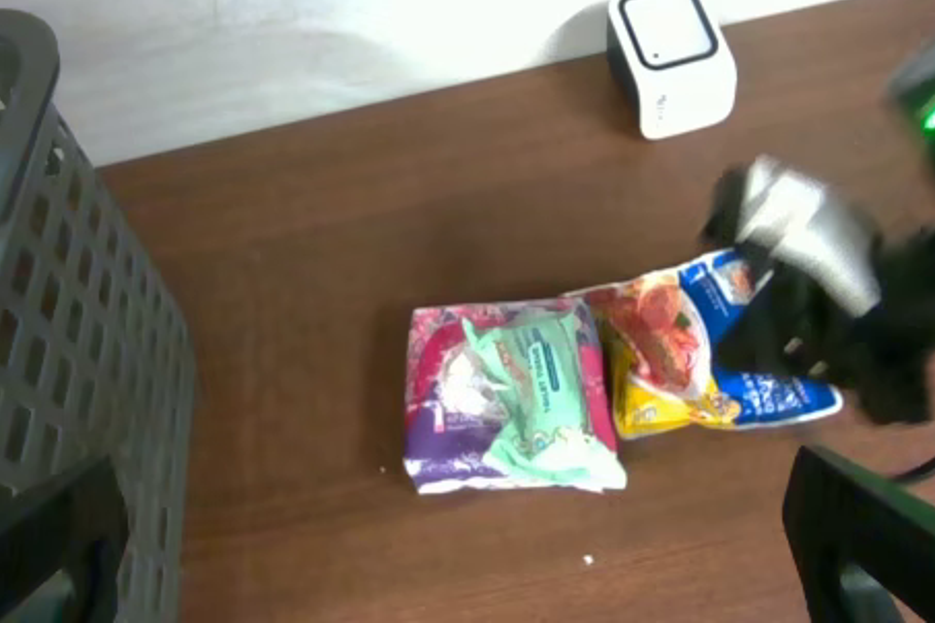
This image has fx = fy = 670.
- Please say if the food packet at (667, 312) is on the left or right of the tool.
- Right.
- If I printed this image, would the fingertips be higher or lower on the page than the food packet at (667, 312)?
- Lower.
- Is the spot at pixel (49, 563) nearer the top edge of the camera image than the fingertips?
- No.
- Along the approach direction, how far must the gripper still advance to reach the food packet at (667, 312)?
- 0.339 m.
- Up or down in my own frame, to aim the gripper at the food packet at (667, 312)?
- Down.
